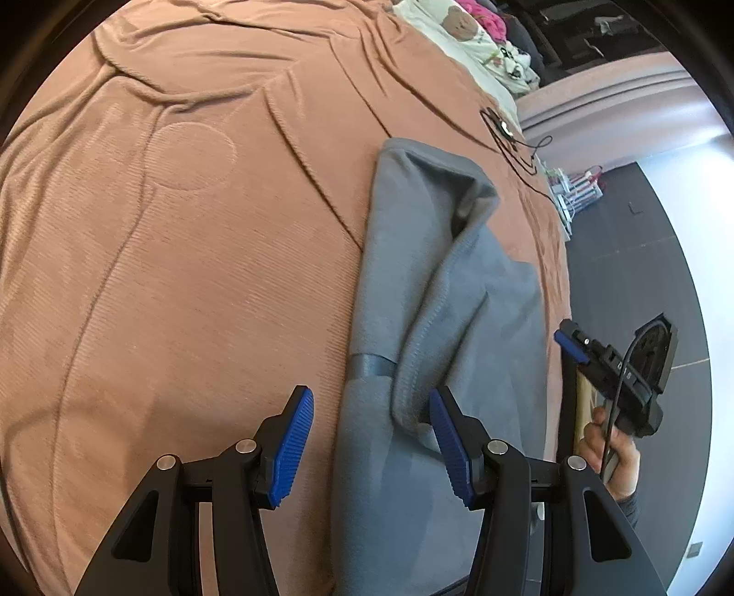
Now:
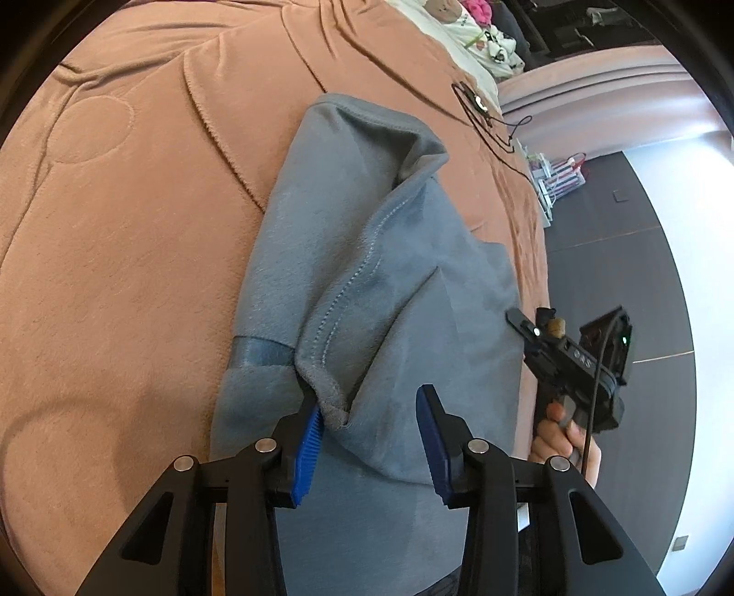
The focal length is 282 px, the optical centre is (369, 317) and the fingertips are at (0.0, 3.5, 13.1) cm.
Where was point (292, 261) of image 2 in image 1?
[389, 293]
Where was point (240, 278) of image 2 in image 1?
[350, 306]
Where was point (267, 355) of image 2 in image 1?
[379, 369]
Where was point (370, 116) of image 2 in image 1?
[435, 160]
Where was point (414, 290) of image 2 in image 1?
[472, 315]
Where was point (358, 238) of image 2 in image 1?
[437, 277]
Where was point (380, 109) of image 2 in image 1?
[441, 153]
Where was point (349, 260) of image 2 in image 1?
[433, 296]
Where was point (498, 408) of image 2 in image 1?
[532, 413]
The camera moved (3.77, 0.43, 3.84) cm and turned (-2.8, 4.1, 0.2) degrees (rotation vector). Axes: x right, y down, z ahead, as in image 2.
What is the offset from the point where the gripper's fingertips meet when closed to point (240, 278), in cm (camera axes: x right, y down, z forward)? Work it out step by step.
Match in image 1: (350, 306)
Lens distortion: too large to triangulate
Depth ≈ 11.9 cm
Right of the camera ≈ -5.9 cm
Down from the camera ≈ -1.8 cm
Offset = (right, down, depth) − fingertips = (-5.9, -1.8, 11.9) − (0.0, 3.5, 13.1) = (-5.9, -5.3, -1.2) cm
Would the fingertips close on that exact spot? no
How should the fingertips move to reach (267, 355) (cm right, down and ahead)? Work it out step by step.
Match in image 1: (379, 369)
Lens distortion: small
Without the rotation = (379, 369) rotated by (2.8, -4.1, -0.2) degrees = (359, 355)
Parallax in x = 359 − 267 = 92 px
Pixels from centre = 359 − 369 = -10 px
Depth = (focal length × move right − pixels from centre × move ahead) / parallax = (282 × 3.77 − (-10) × 3.84) / 92 = (1063.14 − (-38.4)) / 92 = 1101.54 / 92 = 12.0 cm
Right of the camera ≈ -4.5 cm
Down from the camera ≈ 1.7 cm
Offset = (right, down, depth) − fingertips = (-4.5, 1.7, 12.0) − (0.0, 3.5, 13.1) = (-4.5, -1.8, -1.1) cm
Would the fingertips close on that exact spot? no
